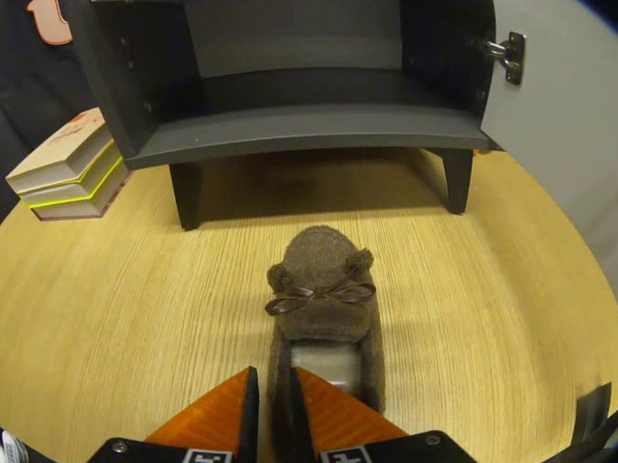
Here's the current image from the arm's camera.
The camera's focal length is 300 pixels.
How far away from the viewer does the grey shoe cabinet @ (309, 134) sit, in centimetres? -> 22.0
What is the depth value of point (411, 177), in centimetres? -> 36.4
If I'm looking through this camera, how far away is point (180, 214), in centimetres? -> 28.8
How far is the grey shoe cabinet @ (309, 134) away from point (339, 91), in centimetres? -> 12.1
Need depth of point (390, 239) from the camera. Answer in centimetres. -> 29.3
